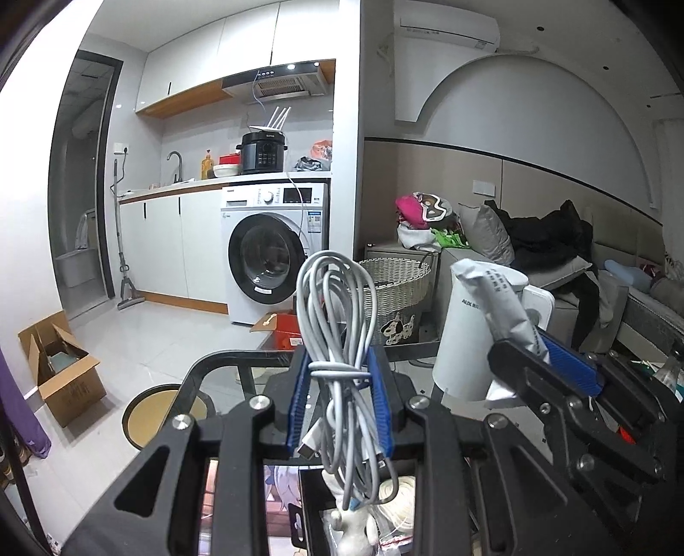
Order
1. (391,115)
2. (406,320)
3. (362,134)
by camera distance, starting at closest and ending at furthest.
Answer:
(406,320) → (362,134) → (391,115)

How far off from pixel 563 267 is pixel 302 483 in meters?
1.50

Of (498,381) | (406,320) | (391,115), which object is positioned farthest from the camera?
(391,115)

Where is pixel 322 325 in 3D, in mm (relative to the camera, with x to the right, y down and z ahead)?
(-8, 18, 118)

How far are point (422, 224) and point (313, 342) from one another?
4.794ft

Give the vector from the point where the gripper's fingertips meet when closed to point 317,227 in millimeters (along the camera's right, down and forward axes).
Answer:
(-113, -318, 1161)

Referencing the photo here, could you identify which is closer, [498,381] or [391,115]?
[498,381]

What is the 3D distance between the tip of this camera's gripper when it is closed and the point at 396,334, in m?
1.08

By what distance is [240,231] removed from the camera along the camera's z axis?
131.8cm

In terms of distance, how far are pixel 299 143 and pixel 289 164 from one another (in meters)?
0.20

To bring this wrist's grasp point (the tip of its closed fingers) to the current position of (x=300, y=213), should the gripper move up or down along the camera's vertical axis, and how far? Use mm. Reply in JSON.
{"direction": "up", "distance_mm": 388}

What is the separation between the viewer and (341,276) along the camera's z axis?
13.2 centimetres

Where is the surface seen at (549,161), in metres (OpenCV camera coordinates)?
(1.685, -0.987, 1.424)

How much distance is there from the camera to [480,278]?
4.75 inches

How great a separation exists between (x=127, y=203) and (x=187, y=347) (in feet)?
4.40

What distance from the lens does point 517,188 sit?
1.57 metres

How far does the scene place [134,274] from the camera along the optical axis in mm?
1695

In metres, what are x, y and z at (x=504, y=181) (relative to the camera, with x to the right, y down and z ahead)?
(1.227, -0.769, 1.575)

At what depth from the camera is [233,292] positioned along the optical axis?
4.794 feet

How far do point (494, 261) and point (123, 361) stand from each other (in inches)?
80.46

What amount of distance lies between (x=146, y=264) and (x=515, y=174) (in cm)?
291.9

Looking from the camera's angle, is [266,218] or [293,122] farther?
[293,122]

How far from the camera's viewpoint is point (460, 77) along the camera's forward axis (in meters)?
1.36

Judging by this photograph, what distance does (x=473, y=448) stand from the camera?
6.2 centimetres

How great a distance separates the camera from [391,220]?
1.78 metres

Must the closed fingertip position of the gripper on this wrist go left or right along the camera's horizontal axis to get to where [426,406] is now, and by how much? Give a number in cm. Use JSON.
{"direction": "right", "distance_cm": 3.1}

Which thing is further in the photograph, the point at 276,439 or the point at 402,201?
the point at 402,201
